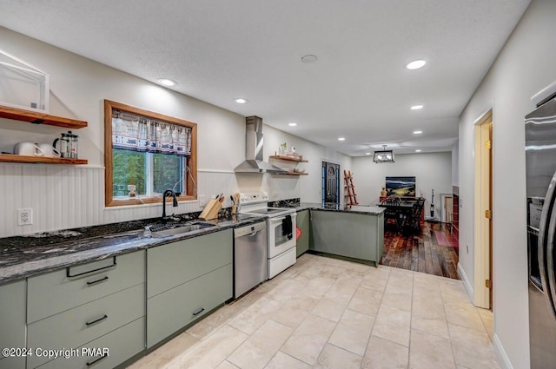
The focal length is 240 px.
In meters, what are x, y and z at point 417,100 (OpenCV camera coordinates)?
(1.80, -1.09, 3.09)

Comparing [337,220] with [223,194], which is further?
[337,220]

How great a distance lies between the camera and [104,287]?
1.63 meters

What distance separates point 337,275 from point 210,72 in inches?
121

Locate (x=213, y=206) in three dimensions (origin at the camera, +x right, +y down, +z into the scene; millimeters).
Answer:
(-849, 285, 3133)

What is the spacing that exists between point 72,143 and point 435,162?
31.8 feet

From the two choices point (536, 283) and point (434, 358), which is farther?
point (434, 358)

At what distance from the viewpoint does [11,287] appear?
1252mm

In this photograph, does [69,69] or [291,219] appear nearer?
[69,69]

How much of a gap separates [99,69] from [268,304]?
9.44 feet

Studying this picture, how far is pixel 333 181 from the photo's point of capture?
25.8ft

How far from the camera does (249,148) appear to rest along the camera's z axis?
13.0 feet

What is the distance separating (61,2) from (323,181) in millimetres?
6363

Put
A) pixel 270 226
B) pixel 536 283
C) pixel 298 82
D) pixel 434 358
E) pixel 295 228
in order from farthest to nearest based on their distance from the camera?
pixel 295 228
pixel 270 226
pixel 298 82
pixel 434 358
pixel 536 283

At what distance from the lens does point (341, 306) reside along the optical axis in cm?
265

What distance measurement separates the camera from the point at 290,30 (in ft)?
5.54

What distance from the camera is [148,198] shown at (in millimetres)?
2615

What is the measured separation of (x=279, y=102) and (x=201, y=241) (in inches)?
81.4

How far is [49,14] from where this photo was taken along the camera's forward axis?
155 cm

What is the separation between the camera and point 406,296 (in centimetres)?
286

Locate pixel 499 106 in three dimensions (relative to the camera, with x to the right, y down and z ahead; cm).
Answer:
(180, -64, 194)

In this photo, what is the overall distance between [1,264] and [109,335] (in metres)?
0.78

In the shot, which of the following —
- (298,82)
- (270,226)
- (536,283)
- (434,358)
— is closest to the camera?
(536,283)
